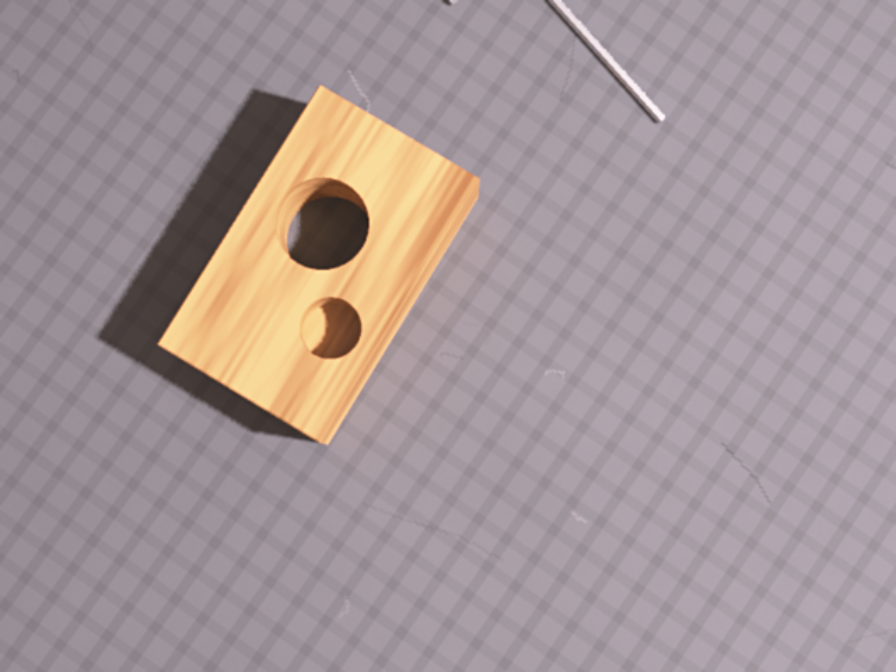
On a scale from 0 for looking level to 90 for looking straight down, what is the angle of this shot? About 84 degrees
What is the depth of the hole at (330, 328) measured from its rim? About 1.4 centimeters
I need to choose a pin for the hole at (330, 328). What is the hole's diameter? About 1.9 centimeters
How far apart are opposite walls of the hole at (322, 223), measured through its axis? About 2.9 centimeters
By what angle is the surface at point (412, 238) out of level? About 0 degrees
